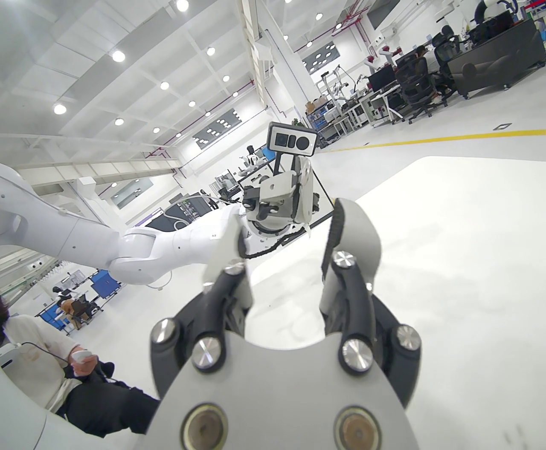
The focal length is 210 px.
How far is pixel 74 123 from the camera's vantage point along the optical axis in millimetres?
3414

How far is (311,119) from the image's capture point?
5.257 metres

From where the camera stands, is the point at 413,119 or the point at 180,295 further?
the point at 413,119

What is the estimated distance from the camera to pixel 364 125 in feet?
17.388

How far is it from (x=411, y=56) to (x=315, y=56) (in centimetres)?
307.4

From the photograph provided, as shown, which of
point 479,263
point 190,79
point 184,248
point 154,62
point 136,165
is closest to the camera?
point 479,263

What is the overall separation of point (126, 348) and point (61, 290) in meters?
2.872

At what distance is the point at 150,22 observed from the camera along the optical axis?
8.725 feet

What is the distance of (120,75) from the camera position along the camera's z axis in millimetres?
3184

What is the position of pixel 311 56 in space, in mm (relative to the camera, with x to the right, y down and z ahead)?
(937, -4298, 5388)

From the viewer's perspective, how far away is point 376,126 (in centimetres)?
464.1

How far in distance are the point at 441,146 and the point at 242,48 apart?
176.15 inches

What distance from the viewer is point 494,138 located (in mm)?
1686

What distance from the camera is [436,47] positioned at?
2851mm

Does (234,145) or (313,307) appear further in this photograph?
(234,145)

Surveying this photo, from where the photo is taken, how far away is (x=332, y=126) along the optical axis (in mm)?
5473

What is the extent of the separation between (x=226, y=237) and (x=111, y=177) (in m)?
6.370

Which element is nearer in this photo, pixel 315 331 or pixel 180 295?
pixel 315 331

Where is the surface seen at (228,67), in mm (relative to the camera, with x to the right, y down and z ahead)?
(-1148, -3508, 4743)

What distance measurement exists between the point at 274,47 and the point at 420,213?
4.939 metres

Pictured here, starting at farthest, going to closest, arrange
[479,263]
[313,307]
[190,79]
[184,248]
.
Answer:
[190,79] → [184,248] → [313,307] → [479,263]

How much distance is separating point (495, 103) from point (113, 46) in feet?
16.582

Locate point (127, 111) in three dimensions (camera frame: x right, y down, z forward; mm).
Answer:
(-3131, -2155, 4064)
